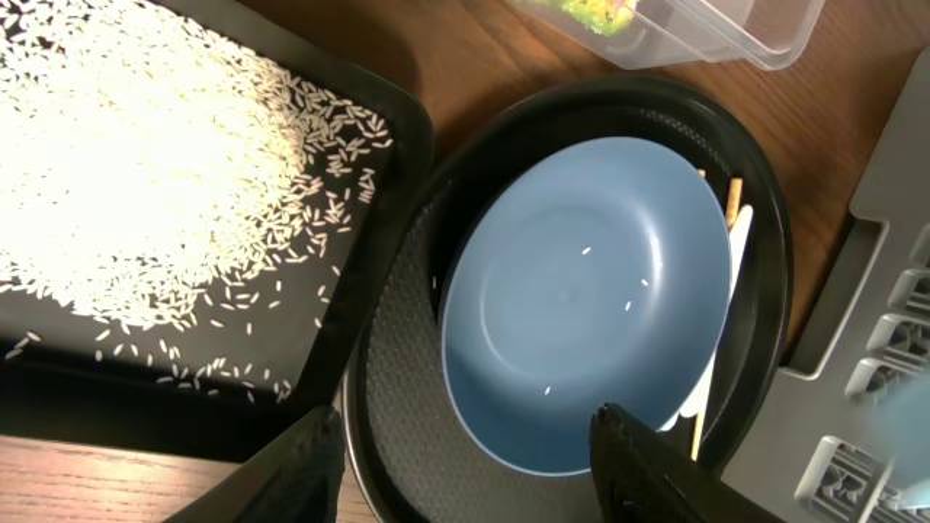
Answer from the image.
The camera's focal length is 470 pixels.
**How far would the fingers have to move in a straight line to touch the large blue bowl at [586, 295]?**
23.7 cm

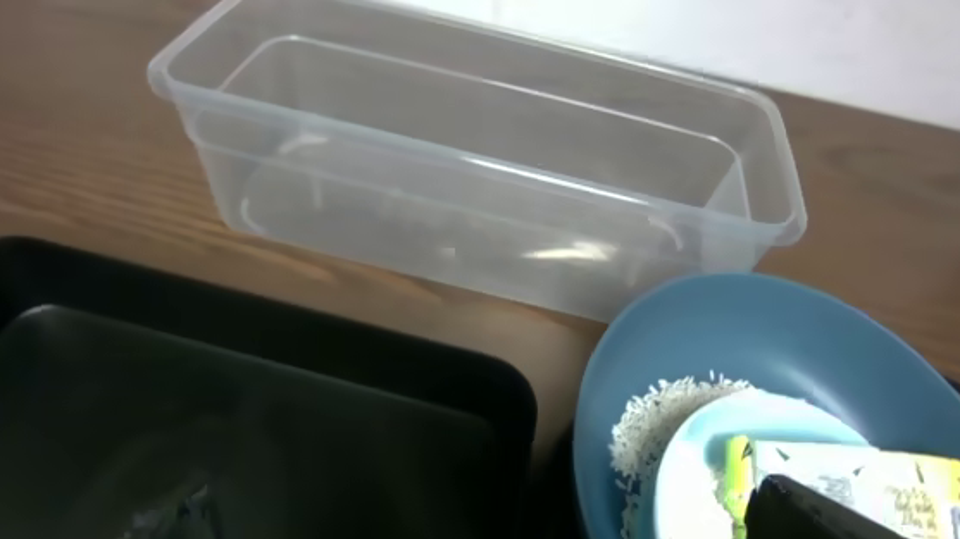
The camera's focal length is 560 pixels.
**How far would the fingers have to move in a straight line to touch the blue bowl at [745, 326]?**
23.5 cm

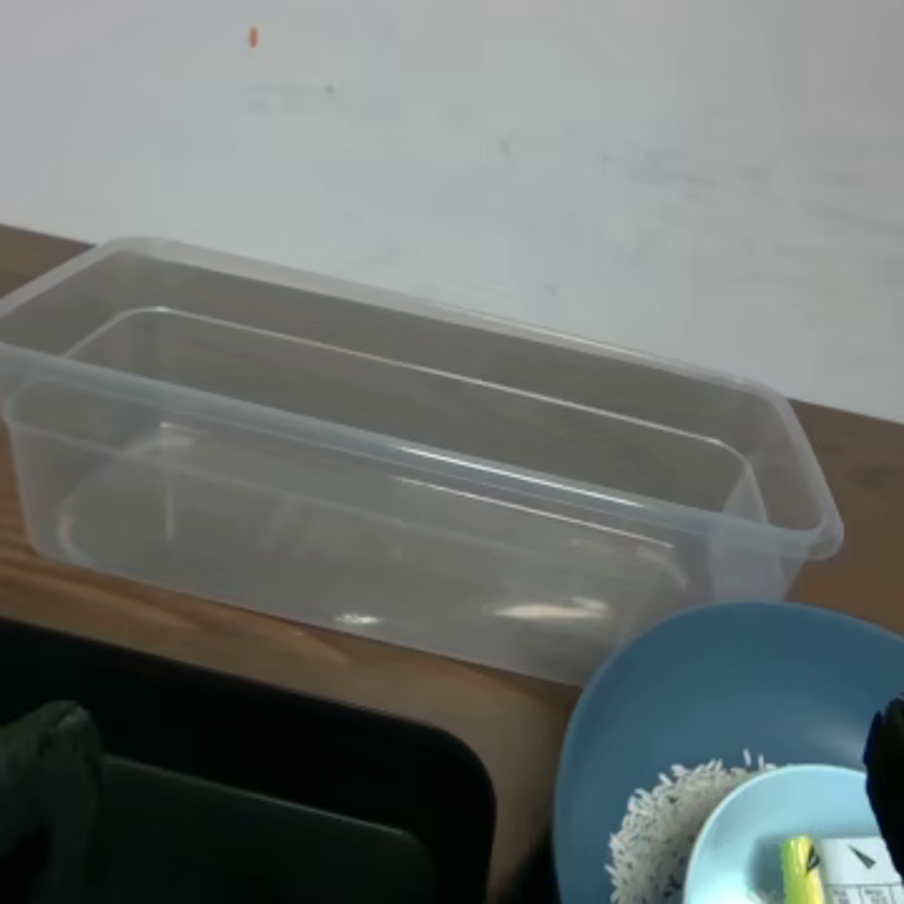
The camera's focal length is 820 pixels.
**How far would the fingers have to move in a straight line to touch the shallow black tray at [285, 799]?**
19.6 cm

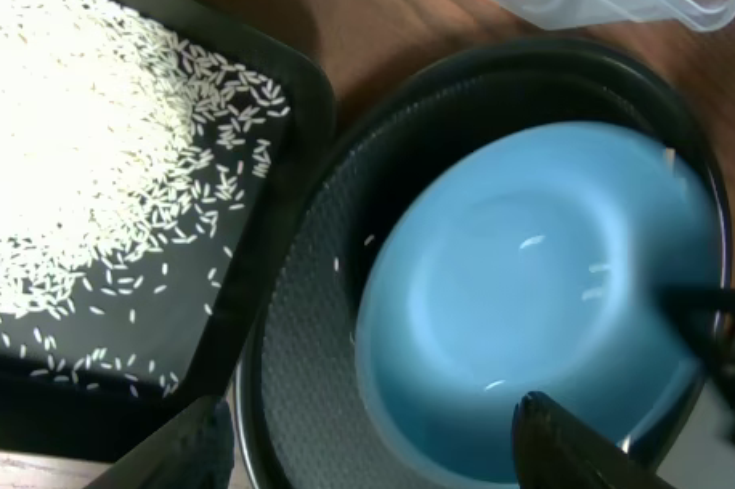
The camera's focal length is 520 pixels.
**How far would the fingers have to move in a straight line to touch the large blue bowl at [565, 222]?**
24.2 cm

